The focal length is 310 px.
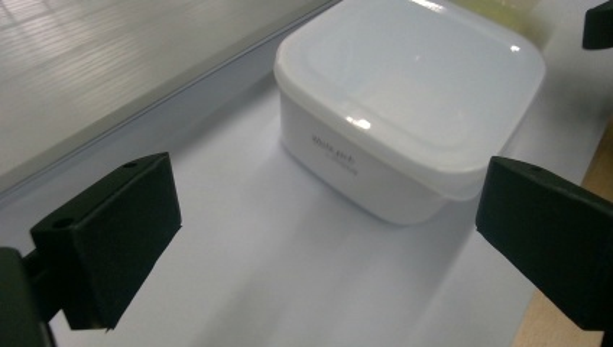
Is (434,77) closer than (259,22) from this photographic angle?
Yes

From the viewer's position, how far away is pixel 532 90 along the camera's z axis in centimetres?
14.7

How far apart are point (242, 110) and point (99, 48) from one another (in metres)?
0.107

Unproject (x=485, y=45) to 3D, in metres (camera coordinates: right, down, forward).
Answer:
(0.094, -0.067, 0.162)

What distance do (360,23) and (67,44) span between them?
197 mm

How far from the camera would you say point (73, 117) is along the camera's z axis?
0.179m

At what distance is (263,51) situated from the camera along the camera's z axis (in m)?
0.247

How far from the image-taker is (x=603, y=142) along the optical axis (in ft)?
0.747

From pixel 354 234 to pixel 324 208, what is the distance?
22 mm

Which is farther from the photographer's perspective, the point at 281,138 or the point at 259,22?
the point at 259,22

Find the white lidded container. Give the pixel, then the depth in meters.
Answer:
[412, 109], 0.138 meters

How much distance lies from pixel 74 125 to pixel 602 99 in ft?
1.261

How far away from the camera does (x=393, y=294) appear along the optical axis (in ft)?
0.512

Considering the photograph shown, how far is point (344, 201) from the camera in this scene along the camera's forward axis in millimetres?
182

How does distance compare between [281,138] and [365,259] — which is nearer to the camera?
[365,259]

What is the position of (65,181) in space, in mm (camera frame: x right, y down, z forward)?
(-133, 5, 173)

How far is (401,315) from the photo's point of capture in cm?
15.0

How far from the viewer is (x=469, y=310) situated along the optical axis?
0.507 ft
